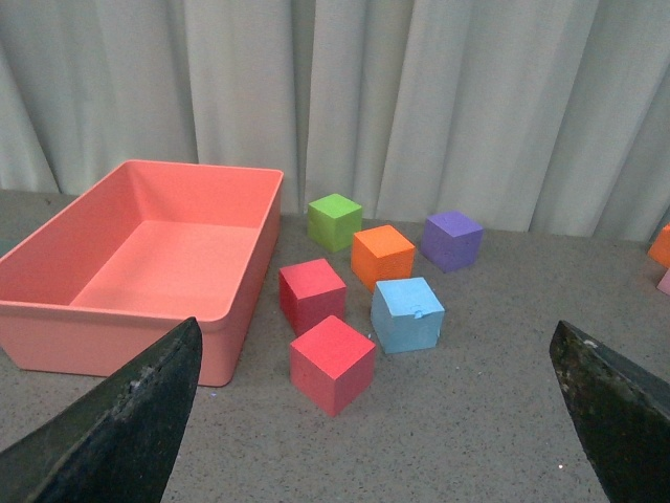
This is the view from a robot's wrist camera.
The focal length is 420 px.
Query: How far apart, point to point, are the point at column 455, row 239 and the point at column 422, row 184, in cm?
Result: 14.6 centimeters.
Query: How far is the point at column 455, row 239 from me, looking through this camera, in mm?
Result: 574 millimeters.
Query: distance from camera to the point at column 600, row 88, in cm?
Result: 59.6 centimeters.
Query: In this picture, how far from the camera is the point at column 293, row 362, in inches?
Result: 15.8 inches.
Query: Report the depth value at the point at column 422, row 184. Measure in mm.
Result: 683 millimeters.
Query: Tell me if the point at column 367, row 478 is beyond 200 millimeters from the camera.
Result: Yes.
